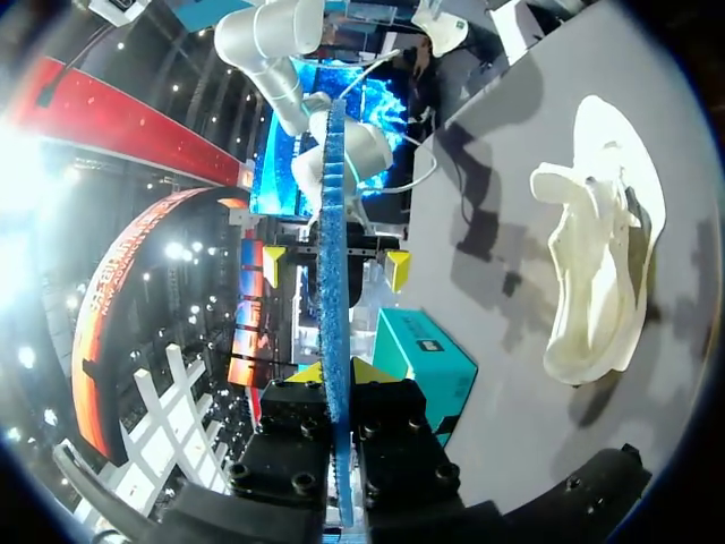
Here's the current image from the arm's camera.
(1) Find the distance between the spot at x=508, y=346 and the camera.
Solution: It's 0.328 m away.
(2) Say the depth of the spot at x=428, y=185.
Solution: Estimated at 0.764 m.
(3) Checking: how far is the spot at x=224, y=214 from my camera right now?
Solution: Close to 5.768 m.
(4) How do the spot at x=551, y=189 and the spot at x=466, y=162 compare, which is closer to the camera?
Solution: The nearer one is the spot at x=551, y=189.
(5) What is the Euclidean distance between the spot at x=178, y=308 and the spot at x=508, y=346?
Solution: Just about 6.248 m.
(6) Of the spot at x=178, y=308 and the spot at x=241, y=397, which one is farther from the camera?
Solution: That would be the spot at x=241, y=397.
